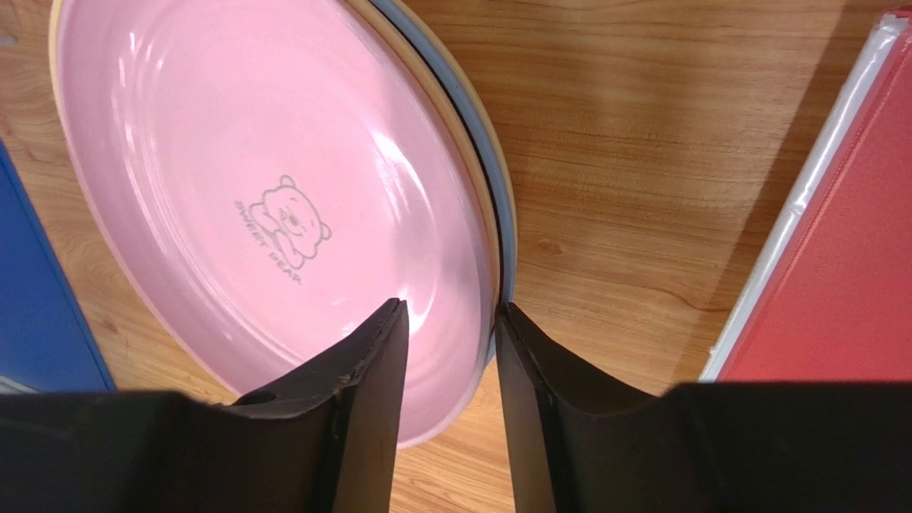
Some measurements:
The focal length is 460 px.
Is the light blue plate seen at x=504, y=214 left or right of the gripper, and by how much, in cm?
right by 1.6 cm
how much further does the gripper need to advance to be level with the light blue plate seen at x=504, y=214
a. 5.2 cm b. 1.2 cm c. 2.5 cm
b.
